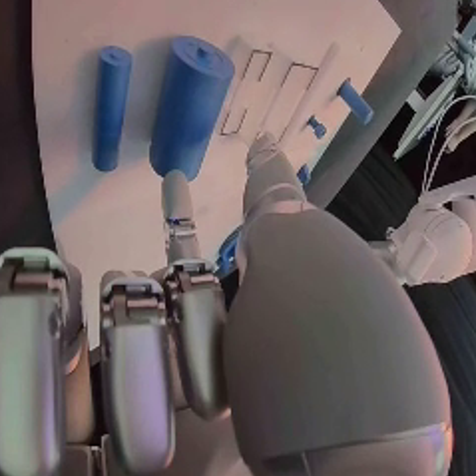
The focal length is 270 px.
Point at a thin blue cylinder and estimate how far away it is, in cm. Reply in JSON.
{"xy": [116, 106], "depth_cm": 10.6}
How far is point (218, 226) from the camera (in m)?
0.324
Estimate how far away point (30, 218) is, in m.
0.132
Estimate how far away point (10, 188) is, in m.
0.111
